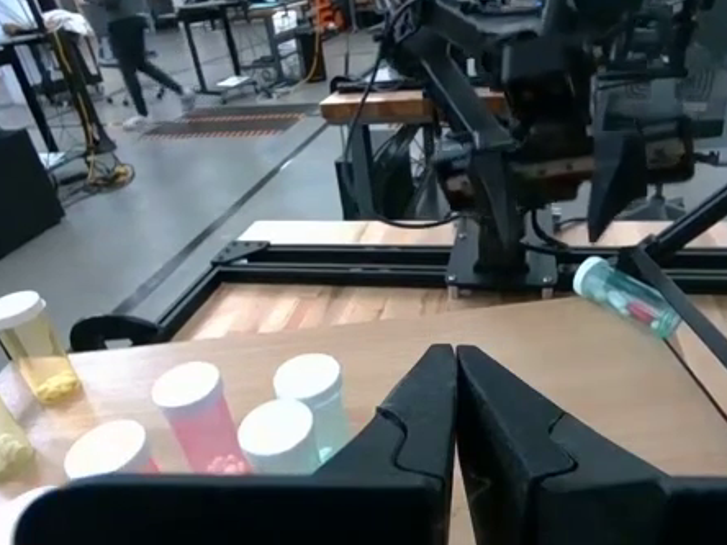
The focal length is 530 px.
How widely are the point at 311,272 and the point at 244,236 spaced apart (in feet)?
0.59

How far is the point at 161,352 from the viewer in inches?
13.55

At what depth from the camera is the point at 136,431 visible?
198 mm

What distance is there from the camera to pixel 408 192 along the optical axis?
239.8 cm

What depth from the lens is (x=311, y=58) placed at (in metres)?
5.74

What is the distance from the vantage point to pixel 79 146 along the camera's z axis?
14.683 feet

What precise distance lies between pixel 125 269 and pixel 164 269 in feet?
0.73

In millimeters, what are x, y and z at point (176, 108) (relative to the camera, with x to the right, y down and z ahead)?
(-1928, -1699, 5712)

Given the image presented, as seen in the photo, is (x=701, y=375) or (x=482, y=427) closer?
(x=482, y=427)

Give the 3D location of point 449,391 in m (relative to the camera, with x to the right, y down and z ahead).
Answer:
(0.013, 0.018, 0.079)

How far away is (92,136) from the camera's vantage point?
14.689ft

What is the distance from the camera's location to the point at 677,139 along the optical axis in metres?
0.35

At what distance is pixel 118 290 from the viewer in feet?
8.53

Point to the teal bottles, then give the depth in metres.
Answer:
(297, 409), 0.194 metres

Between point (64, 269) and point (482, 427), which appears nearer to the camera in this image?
point (482, 427)

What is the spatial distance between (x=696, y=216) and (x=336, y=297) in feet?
1.33

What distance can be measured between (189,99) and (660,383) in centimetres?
616.6
